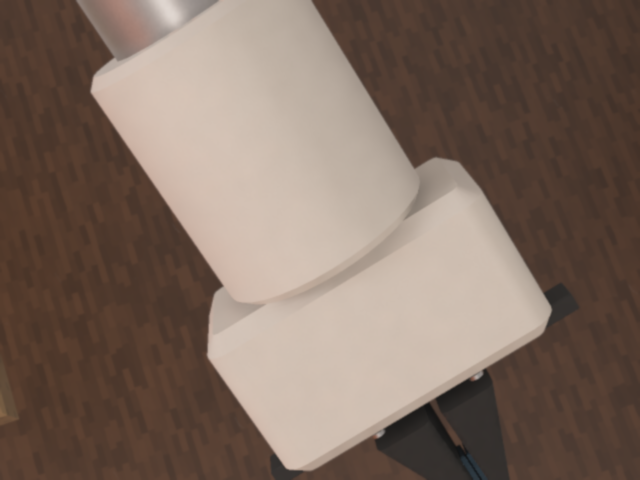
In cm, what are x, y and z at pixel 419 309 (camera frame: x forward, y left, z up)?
(34.3, -2.8, -2.0)

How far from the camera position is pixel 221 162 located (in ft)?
1.050

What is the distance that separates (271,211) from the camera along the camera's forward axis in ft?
1.062

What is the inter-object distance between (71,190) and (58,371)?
0.228 m

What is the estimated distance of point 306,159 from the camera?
32.1 cm

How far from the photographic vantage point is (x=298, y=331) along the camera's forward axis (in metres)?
0.342

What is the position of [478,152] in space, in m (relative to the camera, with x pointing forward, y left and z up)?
(1.520, -0.201, 0.111)

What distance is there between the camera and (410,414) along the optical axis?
0.370 meters

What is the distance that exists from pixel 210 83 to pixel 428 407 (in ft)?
0.433

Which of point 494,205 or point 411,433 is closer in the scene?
point 411,433

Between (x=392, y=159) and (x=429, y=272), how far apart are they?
34 millimetres

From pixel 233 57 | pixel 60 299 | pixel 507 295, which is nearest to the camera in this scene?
pixel 233 57

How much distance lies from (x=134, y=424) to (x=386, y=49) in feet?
1.874

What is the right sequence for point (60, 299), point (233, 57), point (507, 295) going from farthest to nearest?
point (60, 299) → point (507, 295) → point (233, 57)

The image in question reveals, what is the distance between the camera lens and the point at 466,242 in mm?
338

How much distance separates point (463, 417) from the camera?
1.183 ft

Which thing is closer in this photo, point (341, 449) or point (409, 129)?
point (341, 449)

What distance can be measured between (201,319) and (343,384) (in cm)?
113.6

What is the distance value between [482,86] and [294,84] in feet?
4.098

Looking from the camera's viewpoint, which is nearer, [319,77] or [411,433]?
[319,77]

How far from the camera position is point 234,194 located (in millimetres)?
323

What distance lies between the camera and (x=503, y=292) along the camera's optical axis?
13.52 inches

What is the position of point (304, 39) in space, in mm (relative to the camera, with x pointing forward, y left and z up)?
(324, 4, 54)
